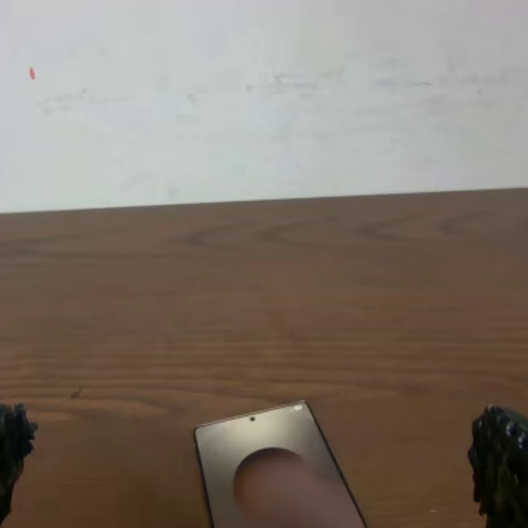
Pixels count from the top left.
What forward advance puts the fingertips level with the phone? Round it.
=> 12 cm
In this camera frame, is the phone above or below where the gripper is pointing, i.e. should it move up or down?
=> down
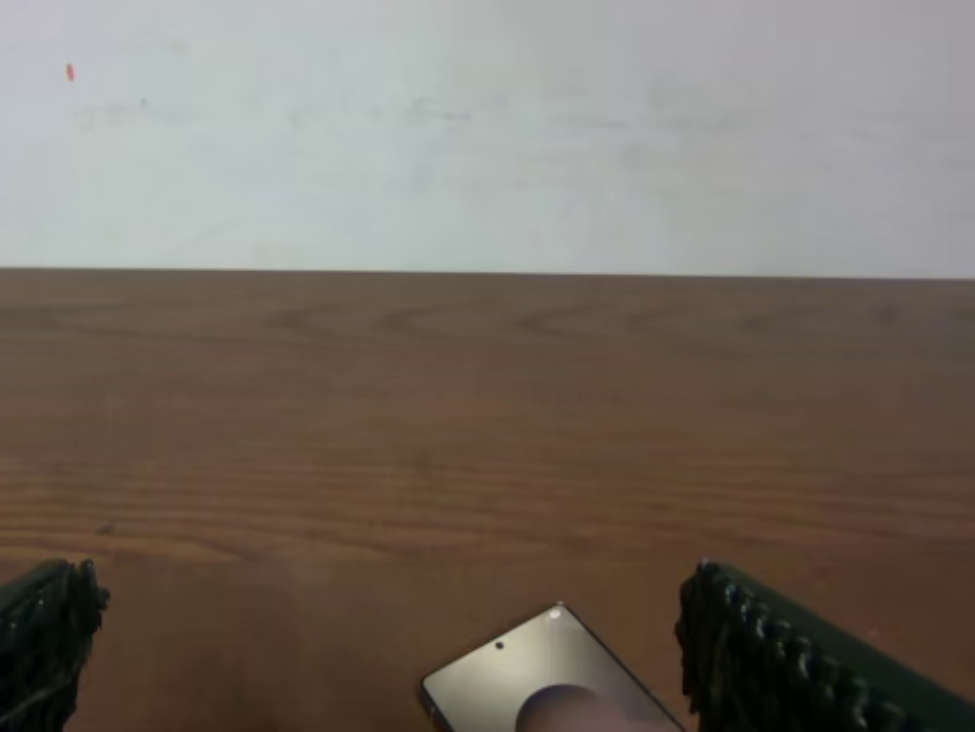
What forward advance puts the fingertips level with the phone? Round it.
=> 11 cm
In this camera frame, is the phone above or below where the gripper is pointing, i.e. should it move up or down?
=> down
